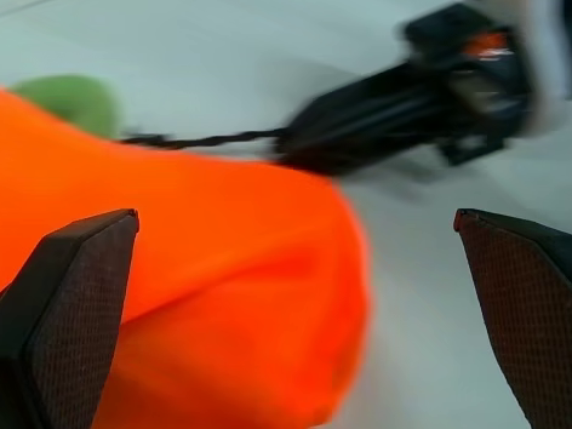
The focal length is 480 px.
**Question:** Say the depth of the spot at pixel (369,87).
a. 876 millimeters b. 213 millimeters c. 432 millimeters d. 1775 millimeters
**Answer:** b

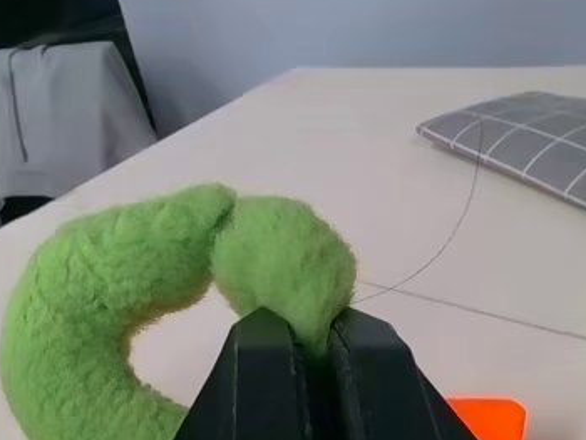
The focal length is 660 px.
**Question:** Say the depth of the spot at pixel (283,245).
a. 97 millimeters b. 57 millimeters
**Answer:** a

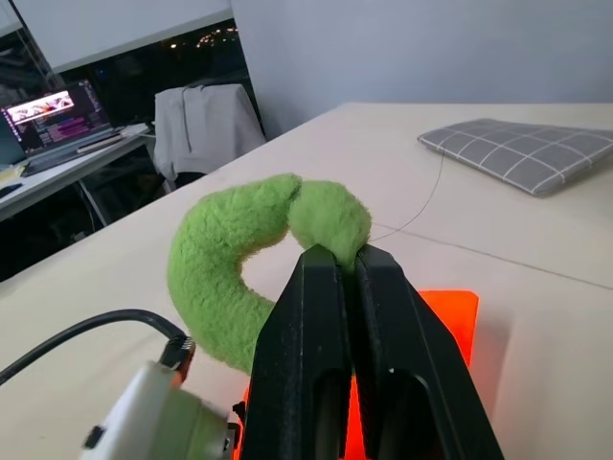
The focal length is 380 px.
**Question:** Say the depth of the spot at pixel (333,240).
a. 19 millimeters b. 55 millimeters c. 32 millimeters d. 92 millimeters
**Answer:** d

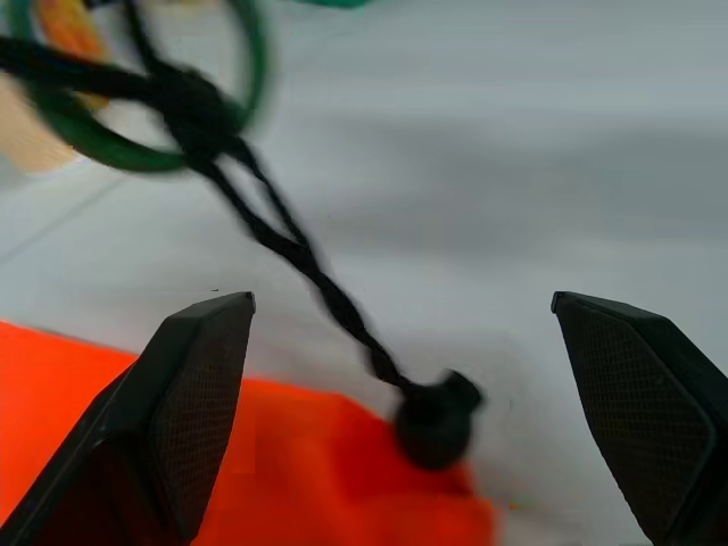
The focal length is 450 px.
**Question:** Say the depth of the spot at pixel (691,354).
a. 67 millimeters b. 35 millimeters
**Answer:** a

